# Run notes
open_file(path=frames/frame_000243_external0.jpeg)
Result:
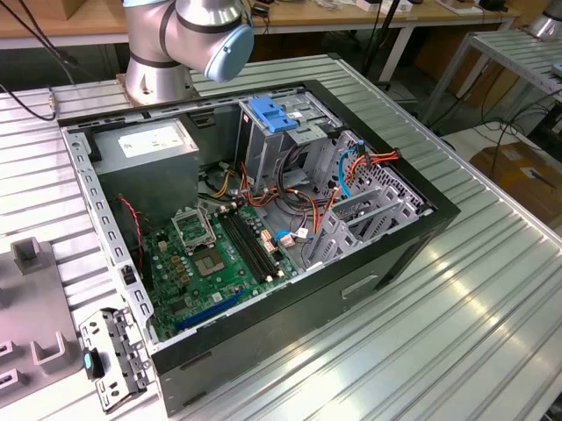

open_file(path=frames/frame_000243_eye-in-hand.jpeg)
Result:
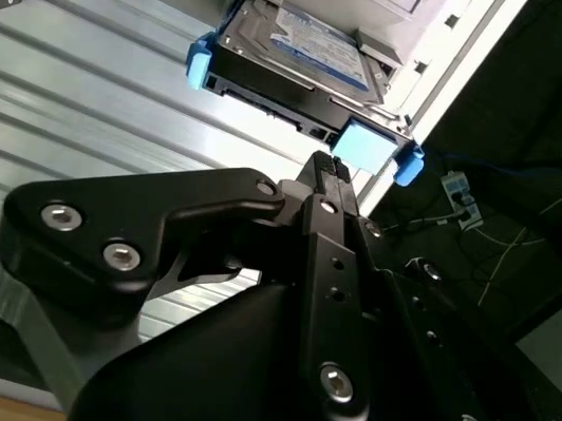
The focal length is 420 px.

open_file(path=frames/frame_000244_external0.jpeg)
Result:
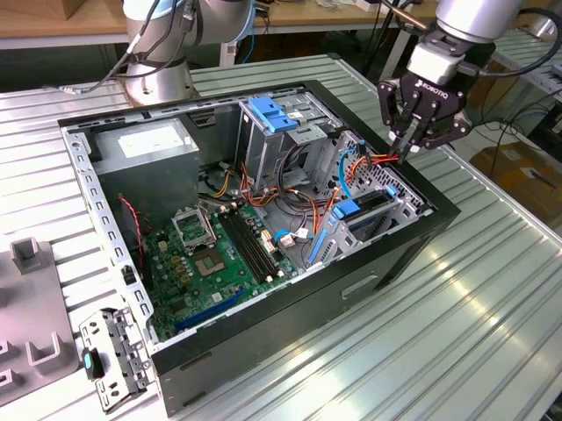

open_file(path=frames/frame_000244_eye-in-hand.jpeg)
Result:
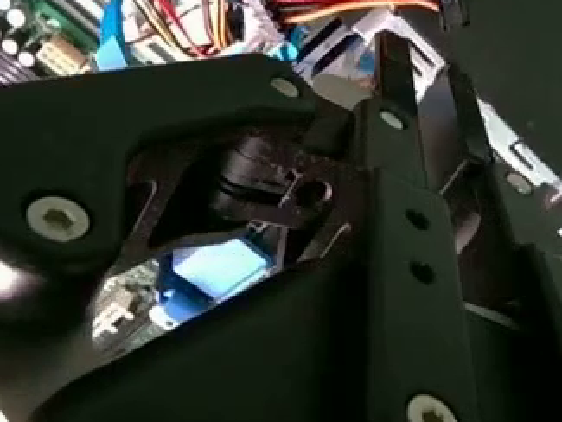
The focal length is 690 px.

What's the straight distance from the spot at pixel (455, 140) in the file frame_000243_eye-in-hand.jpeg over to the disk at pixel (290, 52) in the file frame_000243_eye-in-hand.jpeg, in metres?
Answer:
1.174
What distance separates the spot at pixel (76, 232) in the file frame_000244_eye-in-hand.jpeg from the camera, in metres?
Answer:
0.073
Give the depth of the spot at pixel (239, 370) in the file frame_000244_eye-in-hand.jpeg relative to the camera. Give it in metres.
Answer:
0.072
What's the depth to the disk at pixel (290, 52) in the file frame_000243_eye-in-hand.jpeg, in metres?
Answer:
0.209
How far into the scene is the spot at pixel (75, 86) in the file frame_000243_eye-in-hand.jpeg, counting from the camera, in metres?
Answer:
0.356
